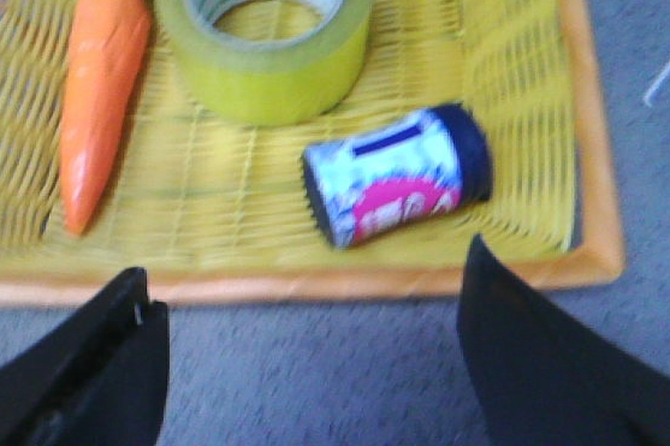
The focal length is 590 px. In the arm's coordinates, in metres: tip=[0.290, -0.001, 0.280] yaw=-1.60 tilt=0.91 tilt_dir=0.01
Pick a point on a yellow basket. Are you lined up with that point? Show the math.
Yellow basket: pixel (481, 24)
Where the gripper would land if lowered vertically: (332, 418)
Error right in the picture ≈ 0.091 m
Error up in the picture ≈ 0.196 m
Picture right, in the arm's axes = (cos(yaw), sin(yaw)) = (cos(-1.60), sin(-1.60)) = (-0.029, -1.000)
Picture up, in the arm's axes = (-sin(yaw), cos(yaw)) = (1.000, -0.029)
Move = error right × picture right + error up × picture up = 0.091 × (-0.029, -1.000) + 0.196 × (1.000, -0.029) = (0.193, -0.097) m
New position = tip + move = (0.290, -0.001) + (0.193, -0.097) = (0.483, -0.098) m
Length of the move = √(0.193² + (-0.097)²) = 0.216 m
Lined up (within 0.02 m)? 0.216 ≥ 0.02, so no
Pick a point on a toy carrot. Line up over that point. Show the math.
Toy carrot: pixel (112, 16)
Where the gripper would land if lowered vertically: (332, 418)
Error right in the picture ≈ -0.110 m
Error up in the picture ≈ 0.192 m
Picture right, in the arm's axes = (cos(yaw), sin(yaw)) = (cos(-1.60), sin(-1.60)) = (-0.029, -1.000)
Picture up, in the arm's axes = (-sin(yaw), cos(yaw)) = (1.000, -0.029)
Move = error right × picture right + error up × picture up = -0.110 × (-0.029, -1.000) + 0.192 × (1.000, -0.029) = (0.195, 0.104) m
New position = tip + move = (0.290, -0.001) + (0.195, 0.104) = (0.485, 0.103) m
Length of the move = √(0.195² + 0.104²) = 0.221 m
Lined up before moving (within 0.02 m)? 0.221 ≥ 0.02, so no
